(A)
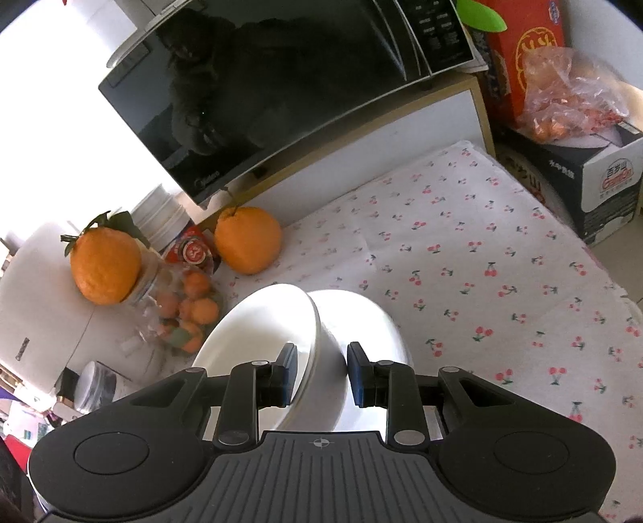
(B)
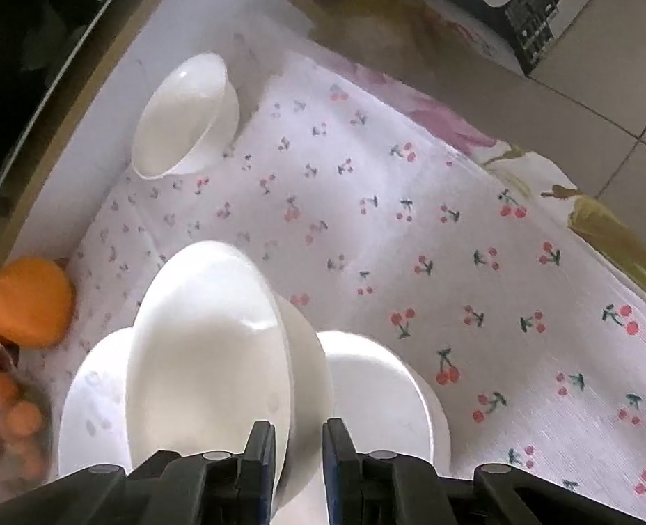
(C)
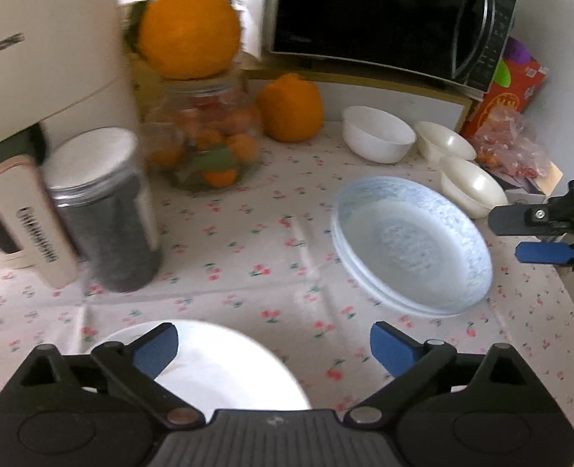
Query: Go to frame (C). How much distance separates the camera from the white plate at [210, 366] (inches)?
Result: 7.6 in
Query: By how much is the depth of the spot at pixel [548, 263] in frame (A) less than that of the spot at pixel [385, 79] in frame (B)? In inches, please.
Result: 5.0 in
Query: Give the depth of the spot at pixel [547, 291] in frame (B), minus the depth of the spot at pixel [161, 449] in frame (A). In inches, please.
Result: 6.9 in
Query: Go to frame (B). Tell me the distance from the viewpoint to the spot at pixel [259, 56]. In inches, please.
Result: 16.1 in
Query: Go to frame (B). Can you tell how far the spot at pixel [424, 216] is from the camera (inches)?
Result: 10.7 in
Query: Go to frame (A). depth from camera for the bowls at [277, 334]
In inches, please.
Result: 6.7 in
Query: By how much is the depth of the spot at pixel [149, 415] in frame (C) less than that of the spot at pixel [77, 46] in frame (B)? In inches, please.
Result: 12.7 in
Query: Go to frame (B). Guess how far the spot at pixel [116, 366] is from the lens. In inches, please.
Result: 13.8 in
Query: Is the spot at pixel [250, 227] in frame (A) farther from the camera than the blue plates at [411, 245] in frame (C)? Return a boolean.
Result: True
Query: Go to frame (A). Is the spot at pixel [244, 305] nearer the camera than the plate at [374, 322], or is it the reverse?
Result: The spot at pixel [244, 305]
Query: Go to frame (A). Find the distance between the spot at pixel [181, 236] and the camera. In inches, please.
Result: 15.8 in
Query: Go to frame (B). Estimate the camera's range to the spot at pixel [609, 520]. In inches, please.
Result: 2.5 in
